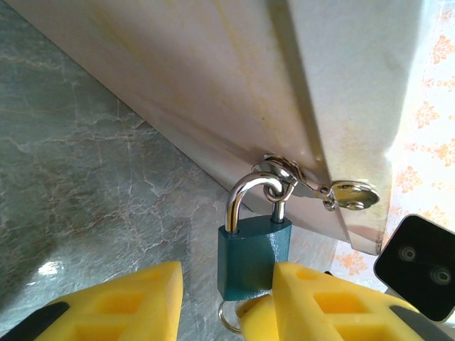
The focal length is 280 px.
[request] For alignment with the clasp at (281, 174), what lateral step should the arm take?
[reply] right 1.7 cm
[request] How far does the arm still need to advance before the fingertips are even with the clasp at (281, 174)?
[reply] 0.9 cm
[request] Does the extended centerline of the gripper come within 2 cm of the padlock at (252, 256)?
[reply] yep
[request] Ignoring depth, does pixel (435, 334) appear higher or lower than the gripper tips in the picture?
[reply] lower
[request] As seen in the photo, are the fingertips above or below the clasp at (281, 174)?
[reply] below
